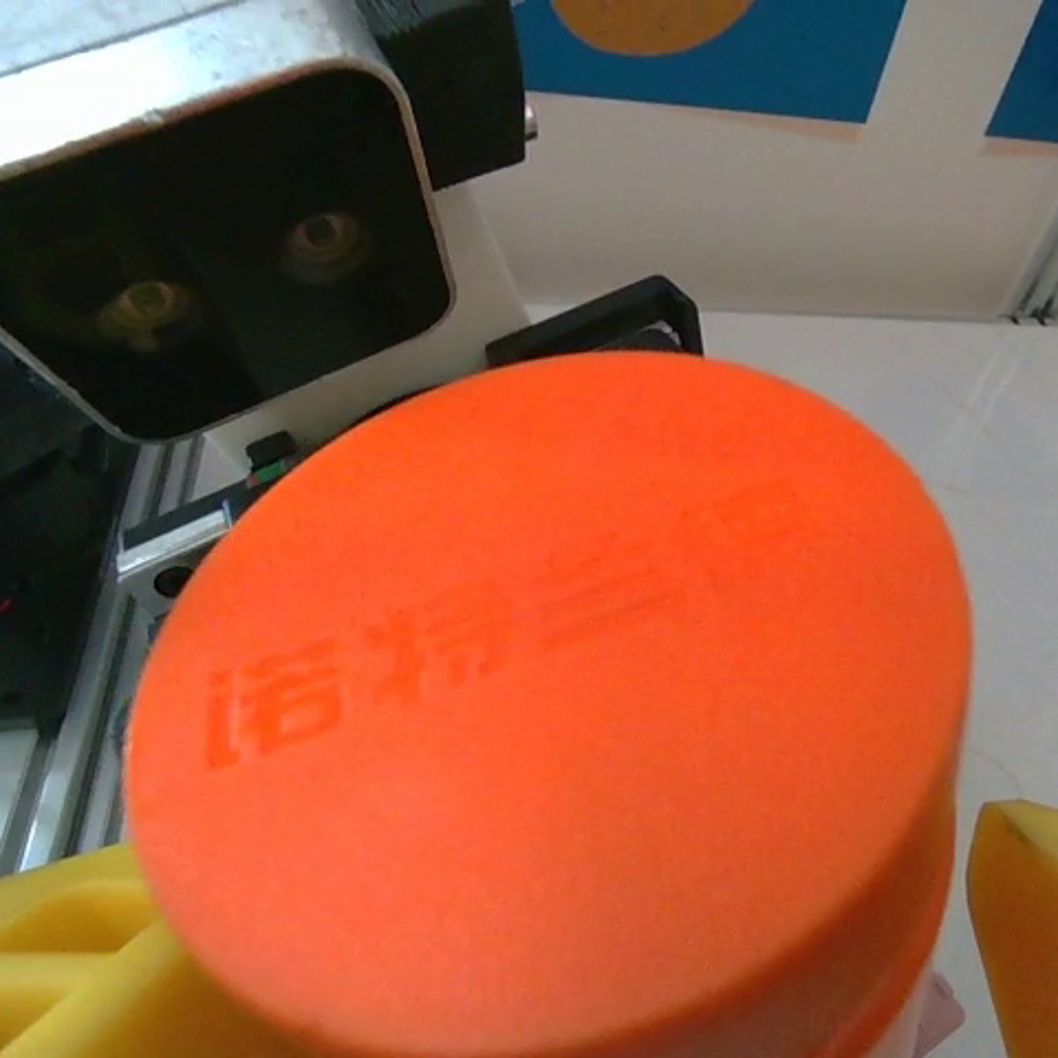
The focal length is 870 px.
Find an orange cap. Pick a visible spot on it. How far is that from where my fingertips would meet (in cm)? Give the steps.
Where the fingertips would meet: pixel (664, 838), depth ≈ 9.4 cm
Orange cap: pixel (549, 706), depth ≈ 6.0 cm
Ahead = object depth − fingertip depth = 6.0 − 9.4 = -3.4 cm
Right of the fingertips ≈ -0.8 cm
Down from the fingertips ≈ -2.1 cm
Straight-line distance = √(ahead² + right² + down²) = √((-3.4)² + (-0.8)² + (-2.1)²) = 4.1 cm
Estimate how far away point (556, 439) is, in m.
0.076
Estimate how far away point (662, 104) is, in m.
0.635
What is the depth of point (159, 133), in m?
0.067
